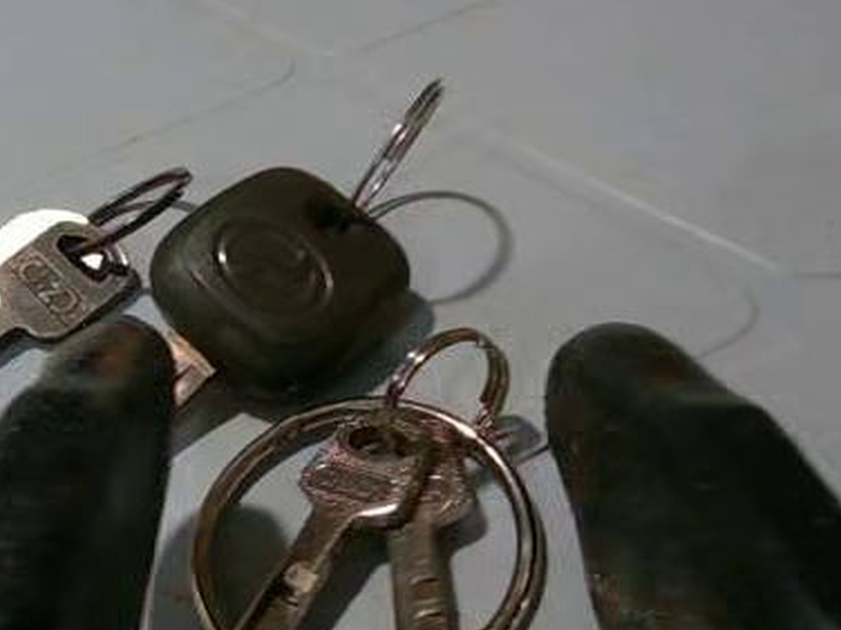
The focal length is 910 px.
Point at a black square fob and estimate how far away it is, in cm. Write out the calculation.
Pixel: (278, 273)
Edge pixels: (202, 205), (359, 354)
Apparent size = √((359 - 202)² + (354 - 205)²) = 216 px
Physical size ≈ 3.2 cm
Distance from the camera = focal length · physical size / apparent size = 910 · 3.2 / 216 = 13.5 cm
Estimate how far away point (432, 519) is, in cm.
10.6
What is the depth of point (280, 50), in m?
0.206
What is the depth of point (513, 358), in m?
0.128
